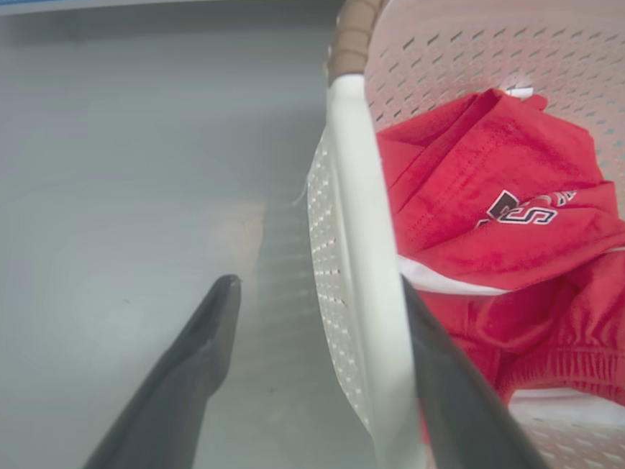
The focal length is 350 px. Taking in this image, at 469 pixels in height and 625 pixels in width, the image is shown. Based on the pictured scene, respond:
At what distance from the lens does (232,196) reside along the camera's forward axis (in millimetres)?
256

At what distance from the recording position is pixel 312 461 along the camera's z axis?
0.790 ft

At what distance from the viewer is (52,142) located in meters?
0.238

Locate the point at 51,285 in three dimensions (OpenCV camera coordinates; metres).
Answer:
(-0.169, 0.033, 0.226)

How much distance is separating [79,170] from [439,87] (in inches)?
9.16

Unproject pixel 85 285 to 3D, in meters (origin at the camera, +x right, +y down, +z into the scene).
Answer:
(-0.149, 0.034, 0.230)

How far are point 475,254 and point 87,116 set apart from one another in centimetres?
26.2

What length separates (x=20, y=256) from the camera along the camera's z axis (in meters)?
0.225

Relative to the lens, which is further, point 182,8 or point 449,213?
point 182,8

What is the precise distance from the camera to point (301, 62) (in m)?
0.277

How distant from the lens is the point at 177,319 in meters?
0.238

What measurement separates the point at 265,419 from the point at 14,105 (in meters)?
0.273

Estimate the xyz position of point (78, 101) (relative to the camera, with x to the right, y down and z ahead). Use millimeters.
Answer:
(-159, -91, 244)

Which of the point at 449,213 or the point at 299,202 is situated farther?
the point at 299,202

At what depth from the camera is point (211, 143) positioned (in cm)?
25.8

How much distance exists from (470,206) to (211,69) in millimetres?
205

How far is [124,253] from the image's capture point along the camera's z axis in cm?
23.7

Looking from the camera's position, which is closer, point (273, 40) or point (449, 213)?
point (449, 213)

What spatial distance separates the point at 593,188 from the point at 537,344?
0.314ft

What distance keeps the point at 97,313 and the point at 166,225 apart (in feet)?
0.239

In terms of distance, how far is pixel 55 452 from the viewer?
212mm
